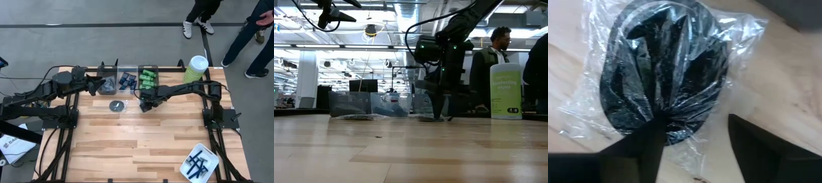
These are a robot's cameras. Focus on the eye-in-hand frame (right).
Aligning the TCP with the wrap located at <676, 91> requires a shift to the left.
